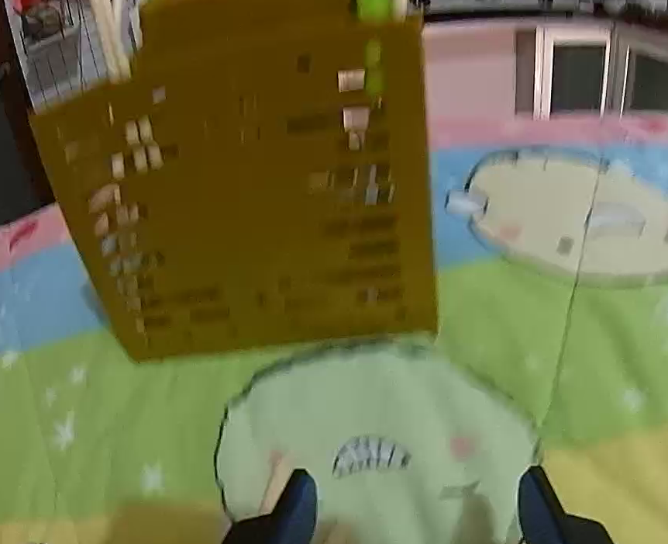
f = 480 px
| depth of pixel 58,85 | 1.250 m |
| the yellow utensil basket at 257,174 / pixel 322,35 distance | 0.054 m |
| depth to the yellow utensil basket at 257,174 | 0.168 m |
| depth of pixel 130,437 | 0.181 m |
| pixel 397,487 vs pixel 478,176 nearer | pixel 397,487 |
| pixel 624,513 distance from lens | 0.114 m |
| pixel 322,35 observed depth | 0.141 m |
